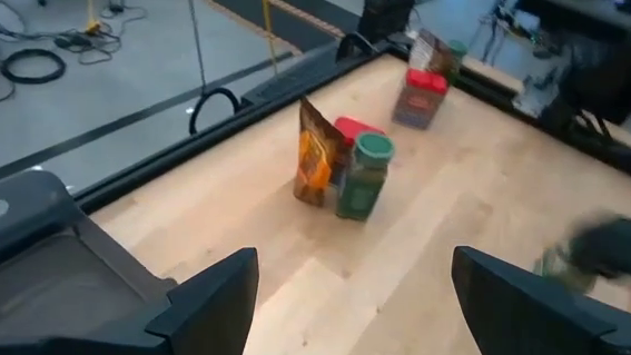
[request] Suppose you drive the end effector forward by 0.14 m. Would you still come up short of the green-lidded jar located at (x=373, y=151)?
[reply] Yes
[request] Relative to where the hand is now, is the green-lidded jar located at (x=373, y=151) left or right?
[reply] Right
